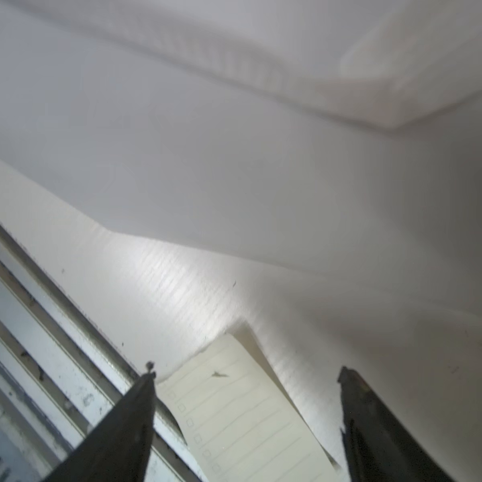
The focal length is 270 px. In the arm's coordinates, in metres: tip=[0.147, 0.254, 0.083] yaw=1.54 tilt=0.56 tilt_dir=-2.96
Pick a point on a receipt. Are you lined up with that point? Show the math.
Receipt: pixel (228, 421)
Where the gripper would land: (261, 331)
Error right in the image ≈ -0.021 m
Error up in the image ≈ -0.055 m
Image right, in the arm's axes = (cos(yaw), sin(yaw)) = (cos(1.54), sin(1.54)) = (0.031, 1.000)
Image up, in the arm's axes = (-sin(yaw), cos(yaw)) = (-1.000, 0.031)
Move = error right * image right + error up * image up = -0.021 * (0.031, 1.000) + (-0.055) * (-1.000, 0.031) = (0.054, -0.023) m
Target = tip + move = (0.147, 0.254) + (0.054, -0.023) = (0.201, 0.231) m
Length of the move = sqrt(0.054^2 + (-0.023)^2) = 0.059 m
Lined up (within 0.02 m)? 0.059 >= 0.02, so no
